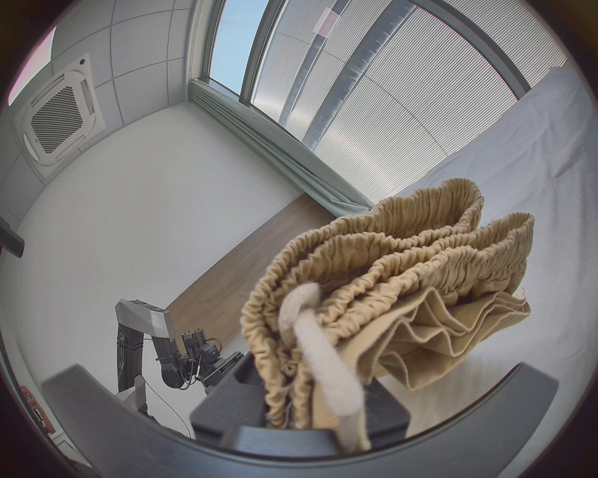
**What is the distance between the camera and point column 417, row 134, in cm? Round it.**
72 cm

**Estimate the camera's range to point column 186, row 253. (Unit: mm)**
904 mm

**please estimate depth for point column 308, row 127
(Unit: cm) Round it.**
114 cm

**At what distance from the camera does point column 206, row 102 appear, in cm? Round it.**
133 cm

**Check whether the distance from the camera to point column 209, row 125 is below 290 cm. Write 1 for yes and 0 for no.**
1

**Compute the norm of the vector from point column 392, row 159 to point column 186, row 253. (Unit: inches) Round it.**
58 in

